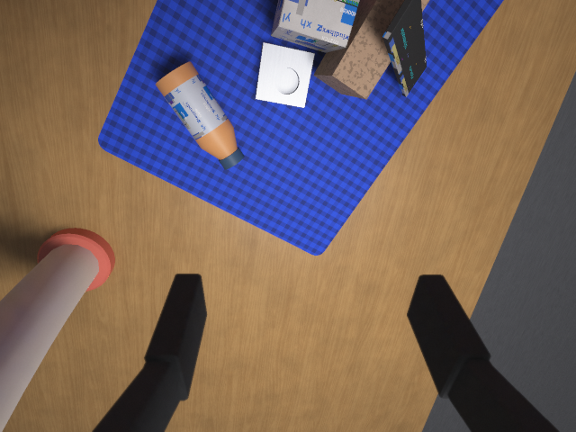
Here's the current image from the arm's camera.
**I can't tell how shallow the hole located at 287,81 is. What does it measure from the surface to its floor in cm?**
About 0.9cm

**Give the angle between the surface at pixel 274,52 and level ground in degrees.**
About 0°

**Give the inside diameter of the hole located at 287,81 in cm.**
About 3.0cm

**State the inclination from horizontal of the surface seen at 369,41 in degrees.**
About 0°

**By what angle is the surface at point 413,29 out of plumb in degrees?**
About 37°

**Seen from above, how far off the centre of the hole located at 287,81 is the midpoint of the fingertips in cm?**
About 6.5cm

